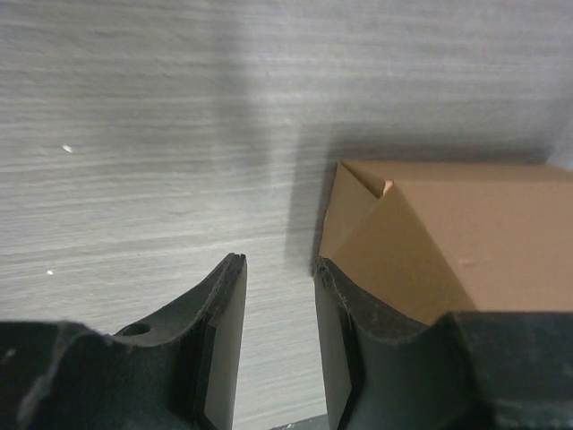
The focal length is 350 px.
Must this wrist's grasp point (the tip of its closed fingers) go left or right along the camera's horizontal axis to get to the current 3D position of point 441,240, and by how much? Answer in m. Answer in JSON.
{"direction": "right", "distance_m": 0.070}

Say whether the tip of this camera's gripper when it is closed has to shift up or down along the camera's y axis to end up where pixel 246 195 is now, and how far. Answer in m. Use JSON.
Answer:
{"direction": "up", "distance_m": 0.030}

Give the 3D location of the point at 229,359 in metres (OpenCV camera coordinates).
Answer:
(-0.017, 0.042, 0.103)

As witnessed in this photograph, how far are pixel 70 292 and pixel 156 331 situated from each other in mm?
167

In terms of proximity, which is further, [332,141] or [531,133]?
[531,133]

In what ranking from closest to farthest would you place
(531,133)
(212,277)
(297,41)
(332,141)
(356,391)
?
1. (356,391)
2. (212,277)
3. (297,41)
4. (332,141)
5. (531,133)

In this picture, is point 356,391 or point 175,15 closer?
point 356,391

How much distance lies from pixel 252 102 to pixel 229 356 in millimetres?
124

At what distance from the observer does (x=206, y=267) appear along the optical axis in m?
0.220

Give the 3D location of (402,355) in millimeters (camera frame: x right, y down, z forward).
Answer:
(15, 18, 46)

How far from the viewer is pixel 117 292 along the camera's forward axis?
8.24 inches

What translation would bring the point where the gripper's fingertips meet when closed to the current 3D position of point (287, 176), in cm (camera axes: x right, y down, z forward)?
(0.4, -4.2, 5.6)

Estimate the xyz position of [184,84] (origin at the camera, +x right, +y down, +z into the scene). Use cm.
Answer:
(-4.8, -6.2, 16.4)

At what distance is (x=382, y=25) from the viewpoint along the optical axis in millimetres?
178

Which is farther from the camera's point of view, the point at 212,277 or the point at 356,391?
the point at 212,277

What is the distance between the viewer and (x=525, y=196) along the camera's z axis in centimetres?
19.2

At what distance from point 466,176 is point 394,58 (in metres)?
0.078

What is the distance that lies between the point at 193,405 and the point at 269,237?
0.159 m

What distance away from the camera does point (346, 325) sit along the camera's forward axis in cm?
7.7

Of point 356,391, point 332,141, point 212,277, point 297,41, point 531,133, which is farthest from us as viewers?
point 531,133

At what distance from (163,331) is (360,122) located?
0.168m

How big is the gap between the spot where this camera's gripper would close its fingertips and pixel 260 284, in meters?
0.097

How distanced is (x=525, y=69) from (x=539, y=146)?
67 mm

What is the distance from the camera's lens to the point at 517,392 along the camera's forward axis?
1.18 inches

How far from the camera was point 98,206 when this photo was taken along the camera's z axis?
0.180m

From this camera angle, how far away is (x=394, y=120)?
208 mm

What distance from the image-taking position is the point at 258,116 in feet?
0.597
